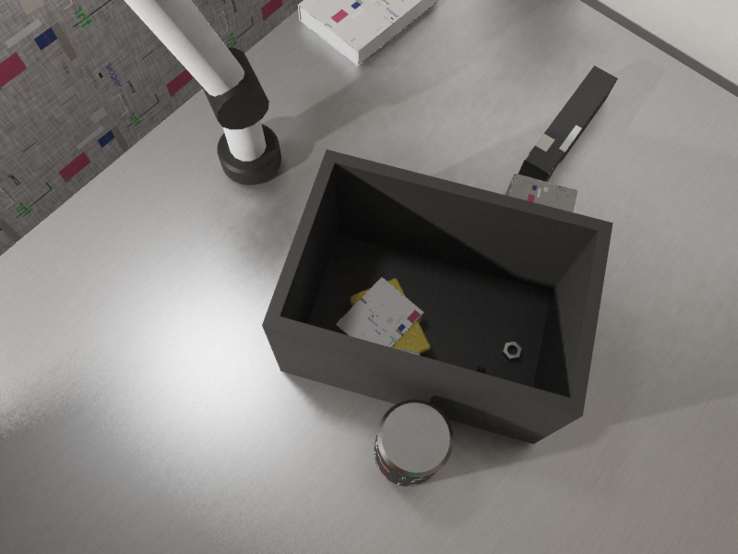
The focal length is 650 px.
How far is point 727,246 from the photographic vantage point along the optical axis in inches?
32.87

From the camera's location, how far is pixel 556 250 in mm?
707

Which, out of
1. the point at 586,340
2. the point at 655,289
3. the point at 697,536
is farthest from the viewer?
the point at 655,289

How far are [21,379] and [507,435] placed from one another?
1.832 ft

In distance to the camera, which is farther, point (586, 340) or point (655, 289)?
point (655, 289)

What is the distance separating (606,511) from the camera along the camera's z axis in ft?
2.32

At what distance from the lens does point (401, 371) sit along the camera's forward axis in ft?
2.01

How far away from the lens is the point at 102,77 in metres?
1.04

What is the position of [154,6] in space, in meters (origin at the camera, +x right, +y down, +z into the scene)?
(-0.186, -0.234, 0.564)

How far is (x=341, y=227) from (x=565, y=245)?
26.9 centimetres

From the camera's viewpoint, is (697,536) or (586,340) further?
(697,536)

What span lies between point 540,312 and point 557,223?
16.6 centimetres

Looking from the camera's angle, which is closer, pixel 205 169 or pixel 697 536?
pixel 697 536

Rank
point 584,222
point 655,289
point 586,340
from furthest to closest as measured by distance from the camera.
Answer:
point 655,289 → point 584,222 → point 586,340

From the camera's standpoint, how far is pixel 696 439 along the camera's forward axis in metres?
0.74

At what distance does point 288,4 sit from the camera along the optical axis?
4.256ft

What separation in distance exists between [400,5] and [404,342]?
1.647 feet

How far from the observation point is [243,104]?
2.335 ft

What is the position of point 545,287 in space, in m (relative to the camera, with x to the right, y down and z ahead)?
(0.216, 0.013, 0.797)

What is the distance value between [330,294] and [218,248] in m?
0.15

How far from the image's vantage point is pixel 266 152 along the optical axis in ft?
2.73

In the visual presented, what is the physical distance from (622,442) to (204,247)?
547mm

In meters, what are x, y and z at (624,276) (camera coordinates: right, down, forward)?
(0.319, -0.001, 0.815)
